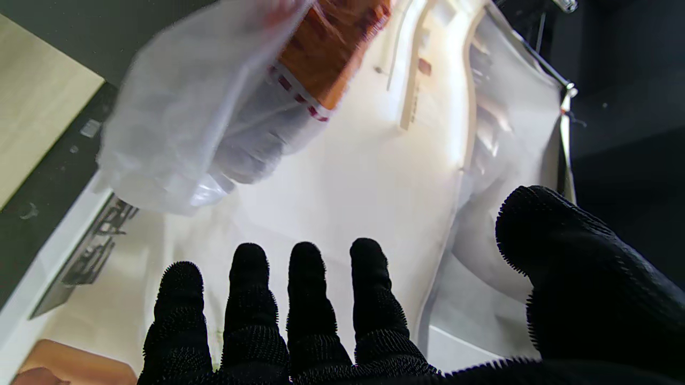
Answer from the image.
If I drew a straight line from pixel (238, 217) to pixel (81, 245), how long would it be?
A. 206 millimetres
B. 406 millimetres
A
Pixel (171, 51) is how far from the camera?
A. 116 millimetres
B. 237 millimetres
A
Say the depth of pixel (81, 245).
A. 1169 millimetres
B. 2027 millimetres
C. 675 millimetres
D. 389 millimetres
D
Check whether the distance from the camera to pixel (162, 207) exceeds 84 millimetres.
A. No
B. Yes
B
